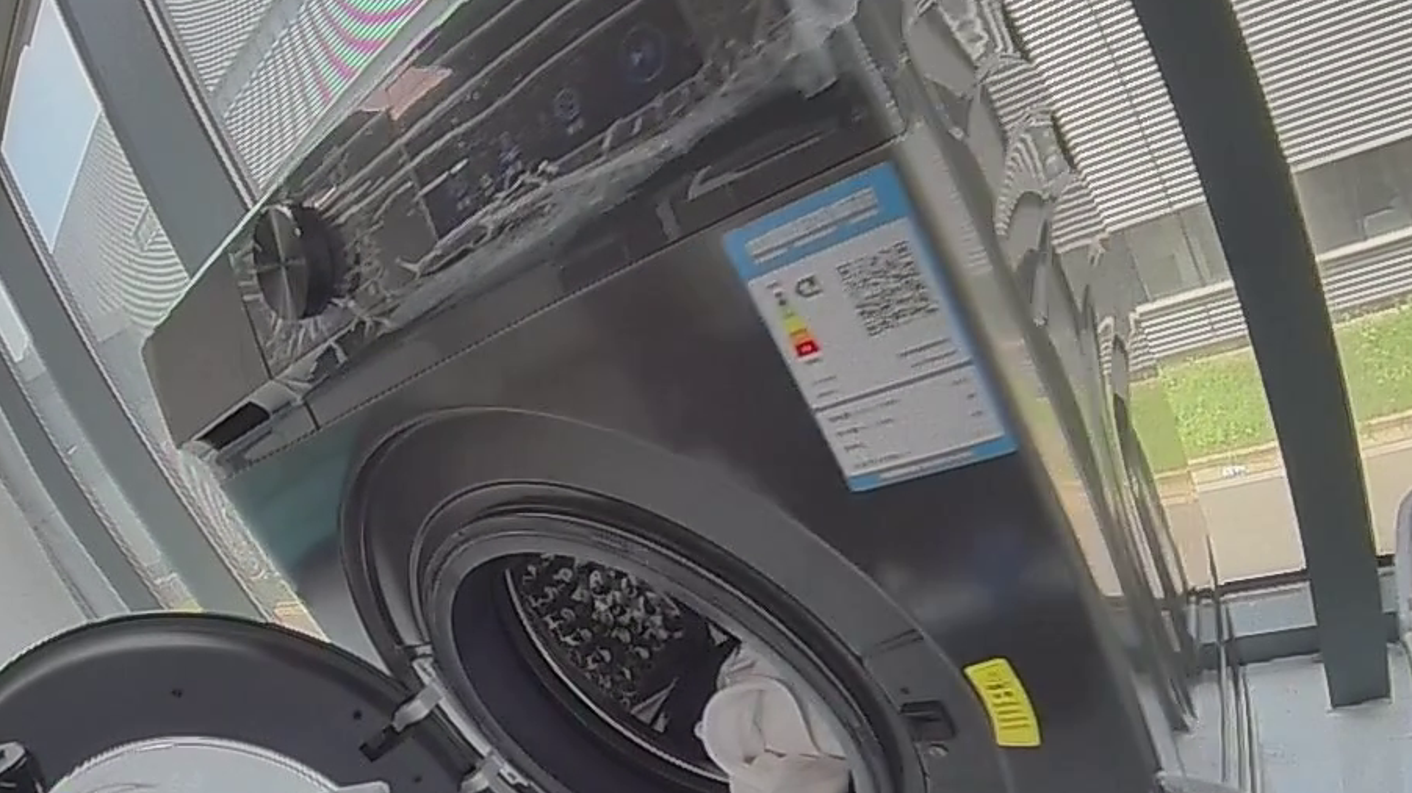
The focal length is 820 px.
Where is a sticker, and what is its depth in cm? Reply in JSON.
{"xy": [841, 274], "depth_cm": 26.9}
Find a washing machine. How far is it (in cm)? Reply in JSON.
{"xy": [673, 324], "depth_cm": 30.4}
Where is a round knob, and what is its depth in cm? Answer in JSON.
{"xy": [298, 257], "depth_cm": 36.0}
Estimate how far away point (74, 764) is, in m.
0.423
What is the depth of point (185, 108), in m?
1.271
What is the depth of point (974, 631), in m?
0.317
